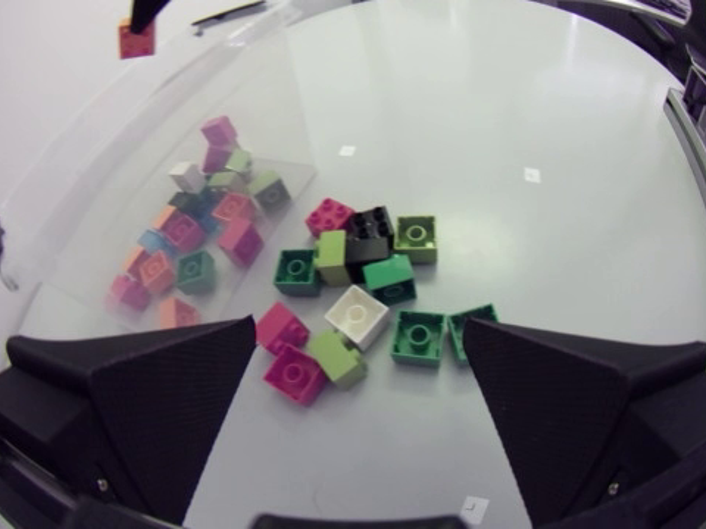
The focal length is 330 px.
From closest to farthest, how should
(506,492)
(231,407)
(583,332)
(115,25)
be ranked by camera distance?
(506,492) → (583,332) → (231,407) → (115,25)

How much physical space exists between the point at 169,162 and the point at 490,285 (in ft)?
0.775

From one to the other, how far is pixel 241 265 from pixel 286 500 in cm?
19.6

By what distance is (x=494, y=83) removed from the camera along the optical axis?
1.218ft

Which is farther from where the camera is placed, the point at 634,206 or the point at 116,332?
the point at 116,332

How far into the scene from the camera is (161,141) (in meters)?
0.163

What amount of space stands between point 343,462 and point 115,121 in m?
0.366

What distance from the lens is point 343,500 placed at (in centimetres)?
17.7

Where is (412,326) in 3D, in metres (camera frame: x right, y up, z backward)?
(0.040, -0.043, -0.221)

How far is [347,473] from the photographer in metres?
0.187

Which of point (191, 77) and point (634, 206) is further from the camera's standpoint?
point (634, 206)

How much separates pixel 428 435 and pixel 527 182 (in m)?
0.233

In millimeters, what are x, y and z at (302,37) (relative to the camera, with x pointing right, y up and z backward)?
(-119, 514, -626)

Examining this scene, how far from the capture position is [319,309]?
0.256m

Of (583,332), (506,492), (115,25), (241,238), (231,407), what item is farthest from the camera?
(115,25)

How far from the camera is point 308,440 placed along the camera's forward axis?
204 mm

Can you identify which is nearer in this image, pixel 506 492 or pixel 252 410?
pixel 506 492

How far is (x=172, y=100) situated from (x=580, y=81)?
1.645ft

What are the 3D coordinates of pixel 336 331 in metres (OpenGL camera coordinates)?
(-0.011, -0.045, -0.221)

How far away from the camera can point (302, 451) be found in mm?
201

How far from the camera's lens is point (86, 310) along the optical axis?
323mm

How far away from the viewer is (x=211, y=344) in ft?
0.249

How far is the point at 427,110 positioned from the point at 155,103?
0.310 metres
